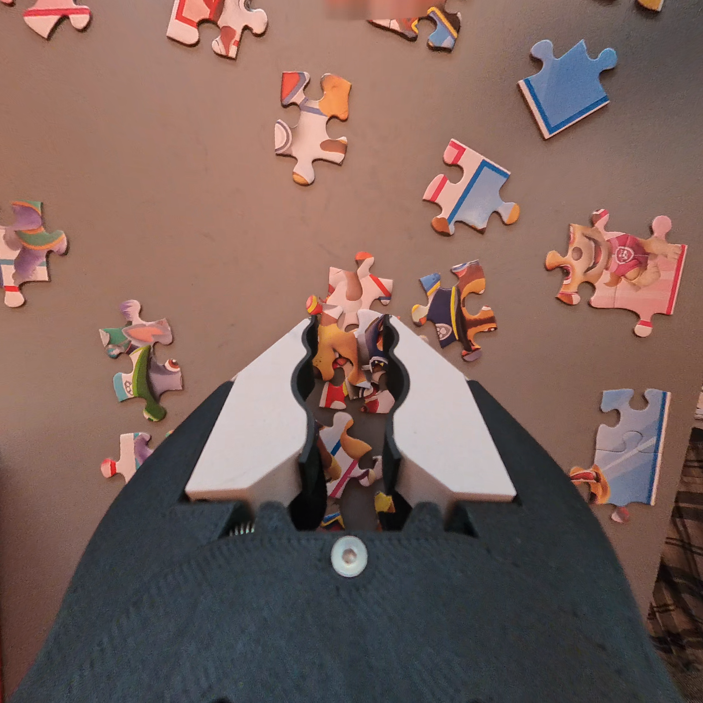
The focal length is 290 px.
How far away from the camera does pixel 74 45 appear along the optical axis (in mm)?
139

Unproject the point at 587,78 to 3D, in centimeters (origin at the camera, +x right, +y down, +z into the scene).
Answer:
(12.0, -13.9, 15.0)

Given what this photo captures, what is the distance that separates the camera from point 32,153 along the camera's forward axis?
14.2cm

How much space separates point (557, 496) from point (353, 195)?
148mm

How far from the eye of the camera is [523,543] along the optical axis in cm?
5.4

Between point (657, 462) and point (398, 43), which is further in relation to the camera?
point (657, 462)

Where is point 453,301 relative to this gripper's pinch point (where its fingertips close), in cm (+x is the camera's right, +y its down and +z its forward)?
(5.4, -1.1, 0.5)

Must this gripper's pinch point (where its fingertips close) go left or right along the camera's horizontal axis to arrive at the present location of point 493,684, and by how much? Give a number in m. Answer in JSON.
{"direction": "right", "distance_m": 0.018}

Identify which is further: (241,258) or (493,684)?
(241,258)

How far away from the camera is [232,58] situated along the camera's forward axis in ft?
0.47

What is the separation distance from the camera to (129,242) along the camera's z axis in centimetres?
14.7

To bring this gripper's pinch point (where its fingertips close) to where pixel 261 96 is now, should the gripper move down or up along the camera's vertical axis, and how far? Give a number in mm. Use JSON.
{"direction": "up", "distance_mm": 110}

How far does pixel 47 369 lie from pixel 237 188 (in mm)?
133

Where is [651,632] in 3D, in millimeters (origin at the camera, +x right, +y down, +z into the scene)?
(294, 275, 289)

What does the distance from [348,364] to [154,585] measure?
0.12m

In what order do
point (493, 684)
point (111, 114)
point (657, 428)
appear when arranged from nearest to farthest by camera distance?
point (493, 684) < point (111, 114) < point (657, 428)

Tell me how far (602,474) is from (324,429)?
0.16 m

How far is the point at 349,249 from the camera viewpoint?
0.501ft

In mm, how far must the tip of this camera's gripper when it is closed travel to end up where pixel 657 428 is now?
184

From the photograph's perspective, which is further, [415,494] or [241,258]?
[241,258]

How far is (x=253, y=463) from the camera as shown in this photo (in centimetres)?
6.8

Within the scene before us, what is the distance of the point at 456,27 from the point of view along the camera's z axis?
145 millimetres

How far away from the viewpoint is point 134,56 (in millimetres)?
141

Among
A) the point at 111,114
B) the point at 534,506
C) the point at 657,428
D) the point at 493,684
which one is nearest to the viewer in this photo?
the point at 493,684

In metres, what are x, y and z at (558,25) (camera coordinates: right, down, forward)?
(0.104, -0.164, 0.148)

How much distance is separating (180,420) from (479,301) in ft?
0.56

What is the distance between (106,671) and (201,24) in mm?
227
